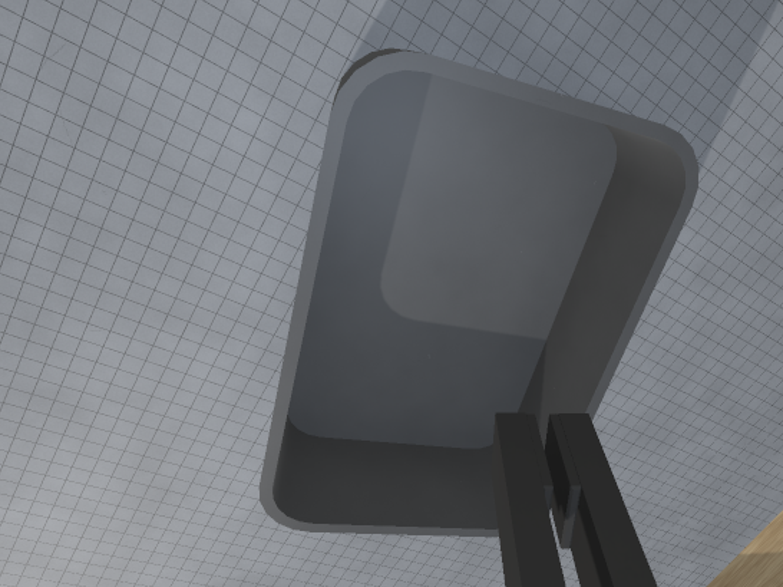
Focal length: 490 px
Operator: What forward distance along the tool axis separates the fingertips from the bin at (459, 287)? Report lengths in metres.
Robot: The forward distance from the fingertips along the tool axis to the bin at (459, 287) is 0.160 metres.
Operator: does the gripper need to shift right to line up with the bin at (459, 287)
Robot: No.
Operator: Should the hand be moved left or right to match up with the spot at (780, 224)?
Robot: In this image, the spot at (780, 224) sits on the gripper's right.
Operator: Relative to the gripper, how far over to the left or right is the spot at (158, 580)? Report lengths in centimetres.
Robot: To line the gripper up with the spot at (158, 580), it needs to move 21.5 centimetres to the left.
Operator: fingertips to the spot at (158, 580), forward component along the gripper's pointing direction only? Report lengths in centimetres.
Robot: In the gripper's forward direction, the gap from the tips to the spot at (158, 580) measures 12.7 centimetres.
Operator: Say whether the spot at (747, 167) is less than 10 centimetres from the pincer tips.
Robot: No.
